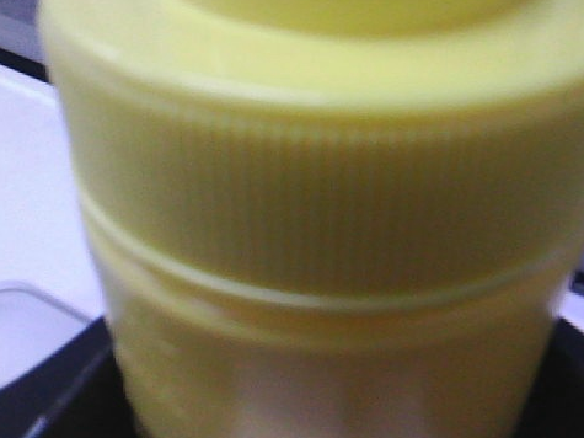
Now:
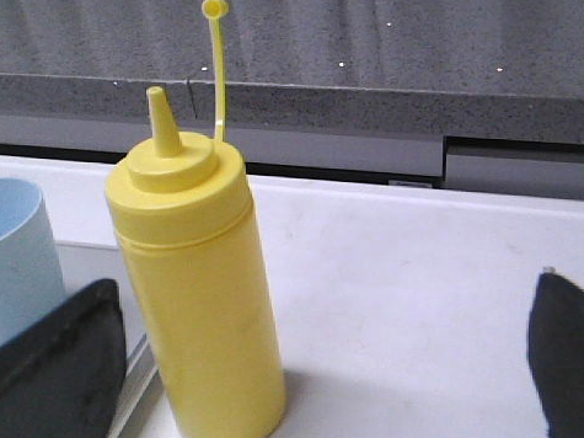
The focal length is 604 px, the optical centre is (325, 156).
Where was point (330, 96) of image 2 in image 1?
hidden
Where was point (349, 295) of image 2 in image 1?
out of view
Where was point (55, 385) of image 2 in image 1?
on the gripper
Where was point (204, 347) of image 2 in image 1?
out of view
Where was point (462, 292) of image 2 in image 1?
out of view
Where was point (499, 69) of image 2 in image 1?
out of view
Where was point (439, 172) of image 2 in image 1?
out of view
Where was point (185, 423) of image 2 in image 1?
out of view
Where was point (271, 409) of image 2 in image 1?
out of view
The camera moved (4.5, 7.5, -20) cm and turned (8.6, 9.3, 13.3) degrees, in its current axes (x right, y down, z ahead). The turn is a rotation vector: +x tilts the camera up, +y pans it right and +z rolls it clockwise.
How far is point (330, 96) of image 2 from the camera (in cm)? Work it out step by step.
Match in image 1: hidden, so can't triangulate
Depth ≈ 50.6 cm
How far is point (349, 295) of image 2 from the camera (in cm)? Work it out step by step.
Match in image 1: out of view, so can't triangulate
Depth ≈ 42.6 cm
